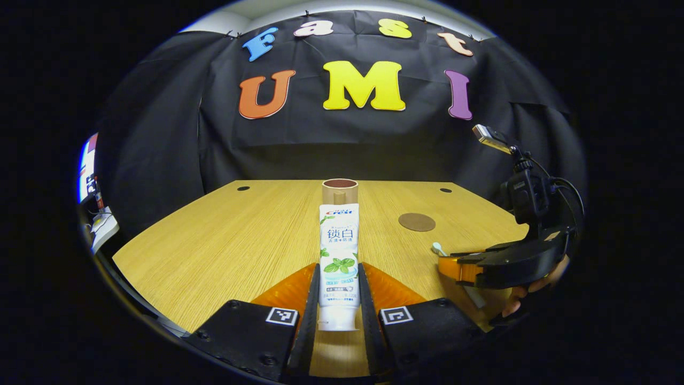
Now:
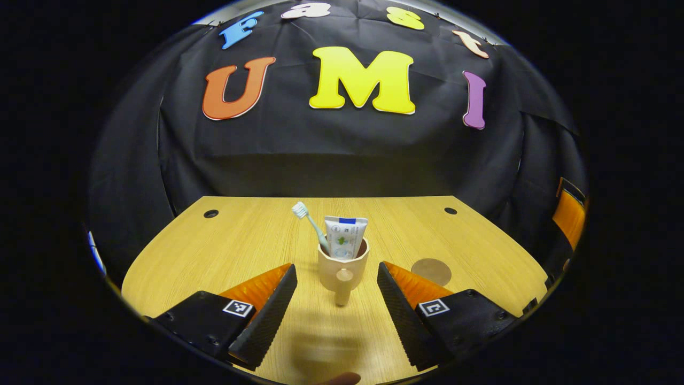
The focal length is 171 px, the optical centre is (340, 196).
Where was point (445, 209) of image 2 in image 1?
[441, 189]
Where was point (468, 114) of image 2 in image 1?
[453, 107]
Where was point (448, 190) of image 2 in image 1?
[444, 174]
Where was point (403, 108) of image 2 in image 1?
[395, 106]
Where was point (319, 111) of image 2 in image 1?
[331, 111]
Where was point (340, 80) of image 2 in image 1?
[345, 87]
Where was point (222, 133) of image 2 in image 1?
[255, 129]
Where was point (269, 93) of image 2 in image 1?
[292, 98]
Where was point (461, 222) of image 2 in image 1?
[455, 198]
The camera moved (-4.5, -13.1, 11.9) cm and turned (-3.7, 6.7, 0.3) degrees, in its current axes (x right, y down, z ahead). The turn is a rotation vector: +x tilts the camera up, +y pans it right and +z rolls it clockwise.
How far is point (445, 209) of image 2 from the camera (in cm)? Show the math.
Match in image 1: (441, 189)
Lens distortion: too large to triangulate
Estimated depth ~ 50.8 cm
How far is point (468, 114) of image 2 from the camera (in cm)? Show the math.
Match in image 1: (453, 107)
Lens distortion: too large to triangulate
Estimated depth ~ 42.0 cm
